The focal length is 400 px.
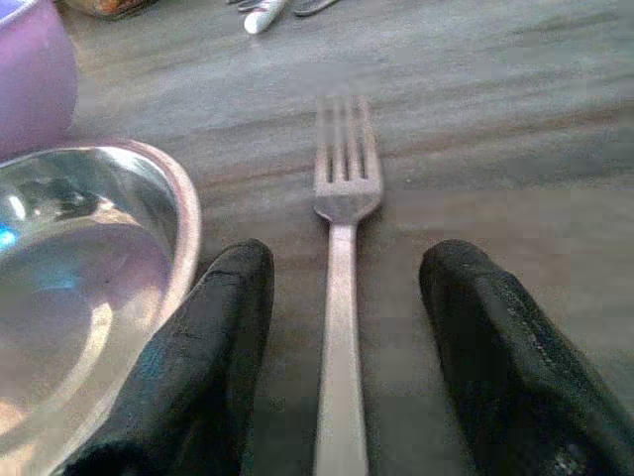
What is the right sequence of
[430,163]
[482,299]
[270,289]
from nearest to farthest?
[482,299] → [270,289] → [430,163]

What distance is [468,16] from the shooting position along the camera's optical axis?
0.185 metres

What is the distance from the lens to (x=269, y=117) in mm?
173

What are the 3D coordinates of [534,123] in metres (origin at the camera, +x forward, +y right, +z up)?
(0.126, 0.070, 0.035)

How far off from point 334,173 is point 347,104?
4.3 centimetres

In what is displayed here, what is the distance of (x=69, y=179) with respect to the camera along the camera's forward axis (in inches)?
5.42

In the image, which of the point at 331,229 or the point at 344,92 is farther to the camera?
the point at 344,92

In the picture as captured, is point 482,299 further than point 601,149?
No

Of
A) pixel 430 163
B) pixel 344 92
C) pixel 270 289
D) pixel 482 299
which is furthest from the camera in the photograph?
pixel 344 92

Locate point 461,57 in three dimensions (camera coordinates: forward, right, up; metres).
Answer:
(0.163, 0.061, 0.072)

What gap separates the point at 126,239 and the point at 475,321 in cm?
11.3

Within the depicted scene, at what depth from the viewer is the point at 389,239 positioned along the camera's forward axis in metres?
0.111

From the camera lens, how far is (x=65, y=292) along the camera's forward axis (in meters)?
0.127

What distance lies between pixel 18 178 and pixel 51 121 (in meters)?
0.063

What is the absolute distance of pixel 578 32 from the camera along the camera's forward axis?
0.509ft

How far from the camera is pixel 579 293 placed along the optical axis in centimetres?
8.1

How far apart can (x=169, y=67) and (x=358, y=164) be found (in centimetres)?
17.0

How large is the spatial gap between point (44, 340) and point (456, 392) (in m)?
0.114

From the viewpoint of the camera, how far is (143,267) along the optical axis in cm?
13.1

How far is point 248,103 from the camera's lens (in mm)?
187

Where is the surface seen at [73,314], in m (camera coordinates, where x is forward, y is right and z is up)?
(0.126, -0.076, -0.026)

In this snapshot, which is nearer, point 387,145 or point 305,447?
point 305,447

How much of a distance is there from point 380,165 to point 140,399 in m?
0.101
